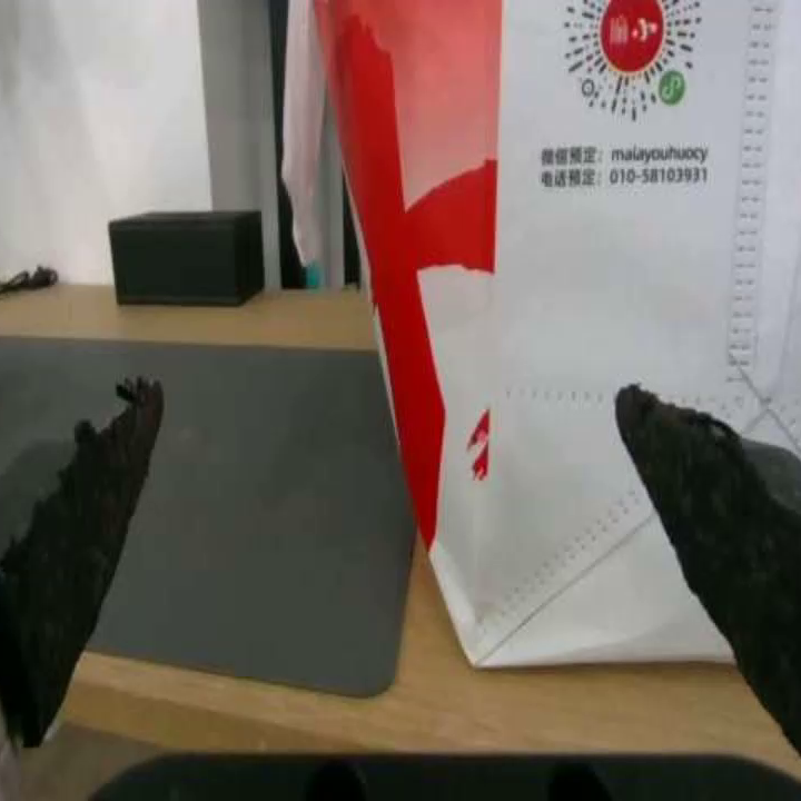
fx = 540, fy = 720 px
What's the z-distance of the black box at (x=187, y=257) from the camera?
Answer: approx. 0.788 meters
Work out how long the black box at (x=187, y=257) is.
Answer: approx. 0.222 meters
